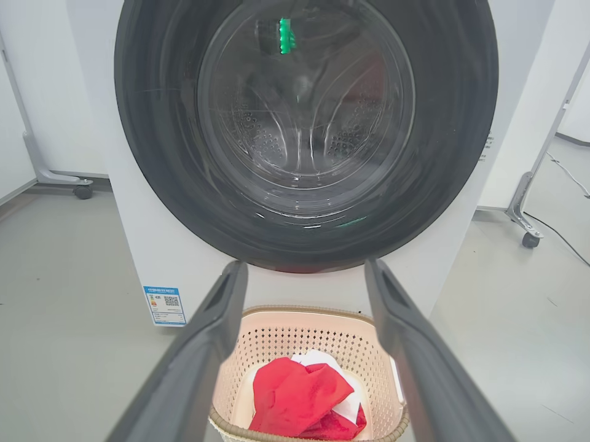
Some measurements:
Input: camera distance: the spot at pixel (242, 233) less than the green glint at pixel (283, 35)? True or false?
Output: False.
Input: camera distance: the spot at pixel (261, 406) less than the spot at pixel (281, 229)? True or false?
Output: True.
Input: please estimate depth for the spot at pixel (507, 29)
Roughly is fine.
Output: 14 inches.
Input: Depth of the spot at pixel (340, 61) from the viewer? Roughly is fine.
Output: 16 inches.
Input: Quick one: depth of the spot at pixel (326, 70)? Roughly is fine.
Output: 16 inches.
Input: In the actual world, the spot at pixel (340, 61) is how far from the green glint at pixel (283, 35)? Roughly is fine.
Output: 3 inches.
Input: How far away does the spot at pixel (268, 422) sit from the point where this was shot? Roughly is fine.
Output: 14 inches.
